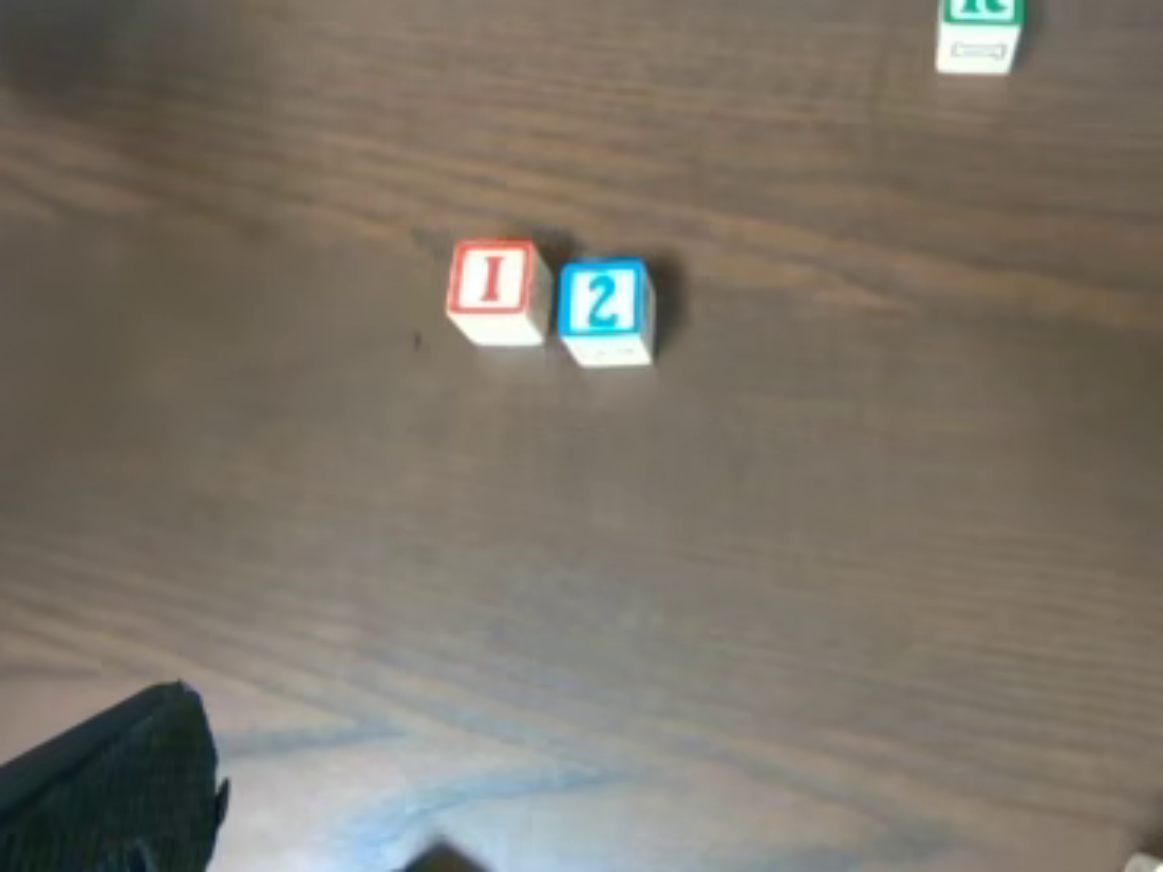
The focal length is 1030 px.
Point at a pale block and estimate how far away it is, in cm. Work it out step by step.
Position in the image: (606, 290)
Edges: (606, 261), (606, 366)
Apparent size = 366 - 261 = 105 px
Physical size ≈ 3.9 cm
Distance = focal length * physical size / apparent size = 1030 * 3.9 / 105 = 38.3 cm
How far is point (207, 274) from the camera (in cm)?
43.2
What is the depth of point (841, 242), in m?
0.400
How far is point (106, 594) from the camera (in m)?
0.391
